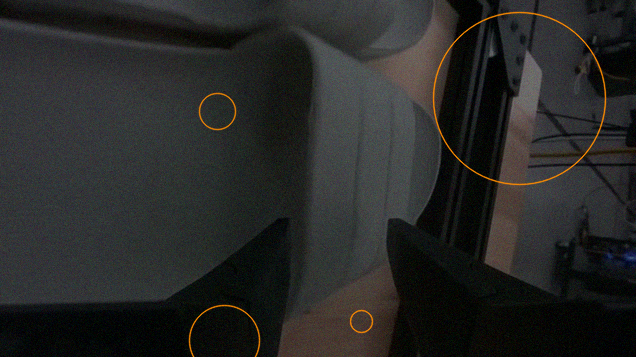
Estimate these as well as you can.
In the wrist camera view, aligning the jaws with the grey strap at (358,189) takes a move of 0.006 m to the right and 0.007 m up.
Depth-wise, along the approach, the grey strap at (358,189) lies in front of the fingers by 0.019 m.
